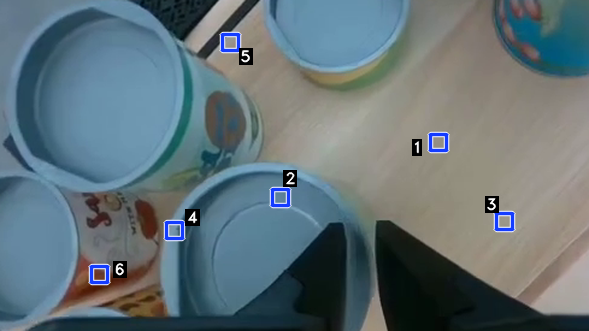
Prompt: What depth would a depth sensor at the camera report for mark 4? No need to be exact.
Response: About 12 cm.

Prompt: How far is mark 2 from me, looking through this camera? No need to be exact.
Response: About 12 cm.

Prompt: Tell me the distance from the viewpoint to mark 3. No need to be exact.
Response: About 18 cm.

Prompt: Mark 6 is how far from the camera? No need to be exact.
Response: About 17 cm.

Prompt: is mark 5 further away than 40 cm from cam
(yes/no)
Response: No.

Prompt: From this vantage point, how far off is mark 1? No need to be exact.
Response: About 19 cm.

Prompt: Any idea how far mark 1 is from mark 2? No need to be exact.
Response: About 10 cm.

